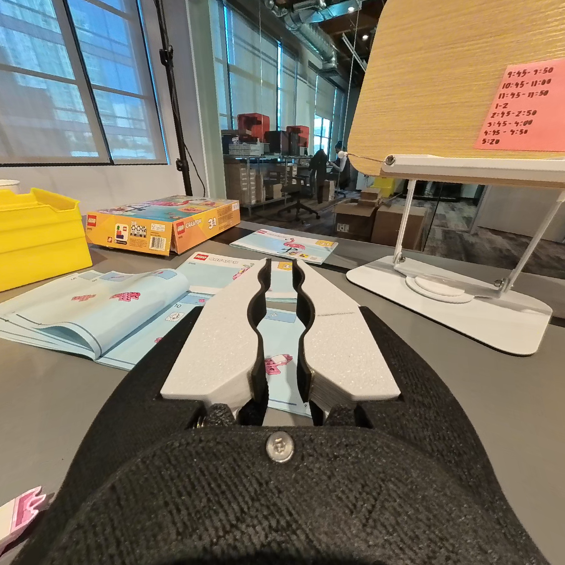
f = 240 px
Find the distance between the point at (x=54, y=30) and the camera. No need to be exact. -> 2.1m
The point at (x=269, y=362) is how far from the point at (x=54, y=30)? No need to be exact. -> 3.5m
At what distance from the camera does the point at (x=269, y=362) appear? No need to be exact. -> 0.2m
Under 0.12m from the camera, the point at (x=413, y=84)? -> no
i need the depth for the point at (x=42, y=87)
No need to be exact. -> 2.1m
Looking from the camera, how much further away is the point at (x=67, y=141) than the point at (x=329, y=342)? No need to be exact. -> 2.2m
